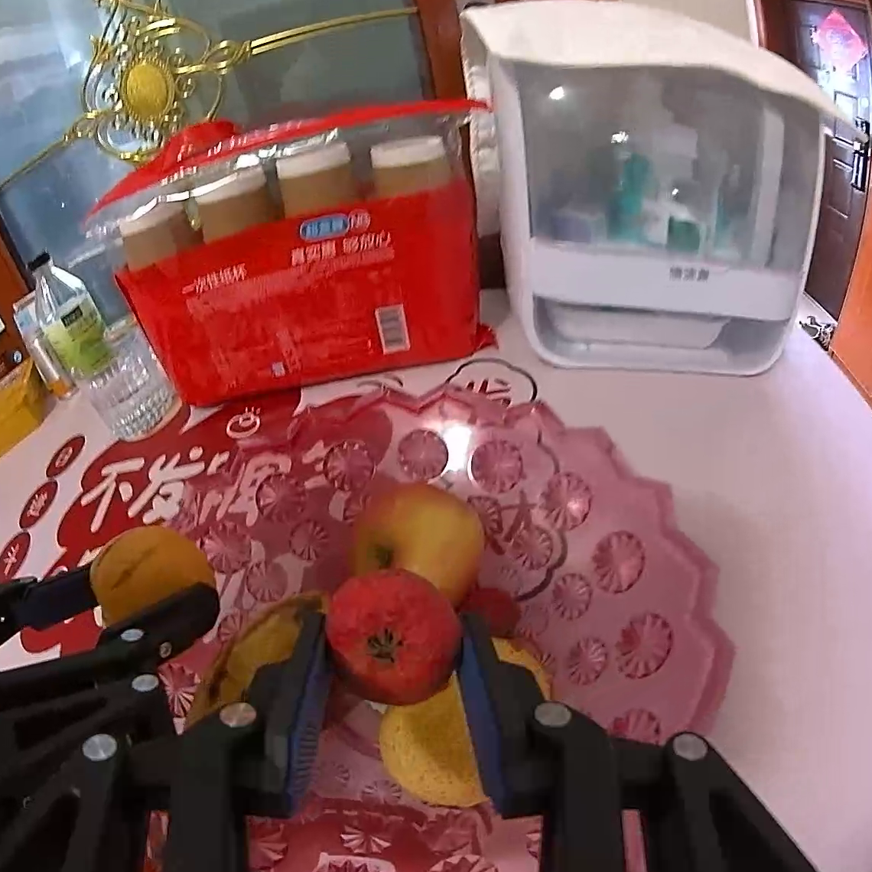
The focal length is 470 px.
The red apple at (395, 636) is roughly 32 mm across.
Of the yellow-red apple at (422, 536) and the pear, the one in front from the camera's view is the pear.
